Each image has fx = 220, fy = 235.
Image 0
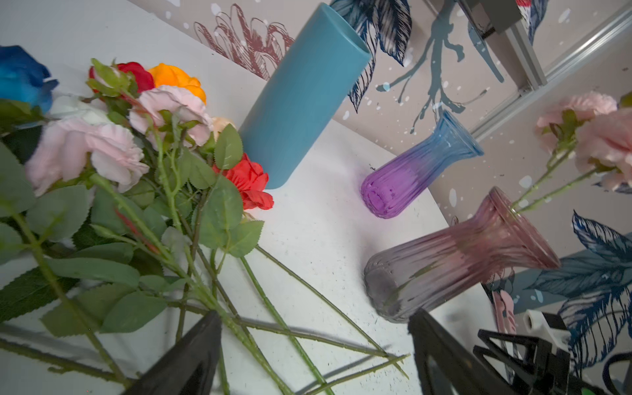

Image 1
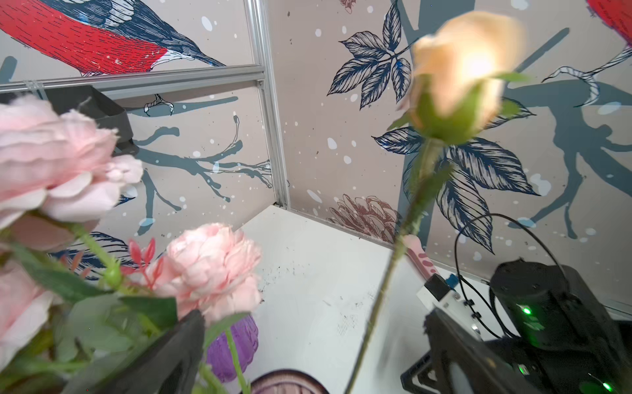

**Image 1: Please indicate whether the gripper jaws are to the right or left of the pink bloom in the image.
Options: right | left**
right

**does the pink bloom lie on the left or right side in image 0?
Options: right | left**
left

